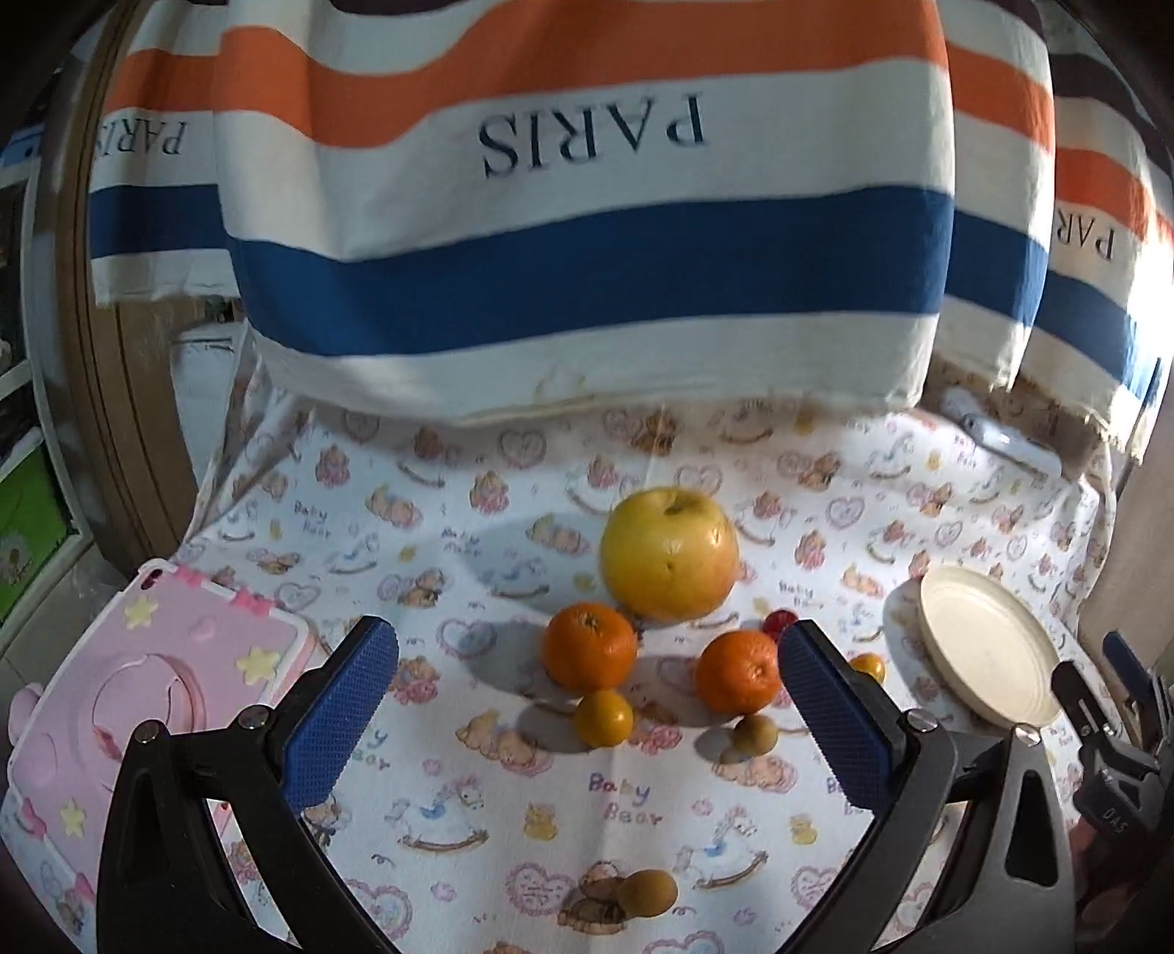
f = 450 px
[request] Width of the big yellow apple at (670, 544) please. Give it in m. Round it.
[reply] 0.08
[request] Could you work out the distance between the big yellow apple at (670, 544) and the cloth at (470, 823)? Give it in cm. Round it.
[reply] 18
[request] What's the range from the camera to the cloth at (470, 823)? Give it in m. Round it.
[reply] 0.16
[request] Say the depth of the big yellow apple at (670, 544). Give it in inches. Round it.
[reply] 10
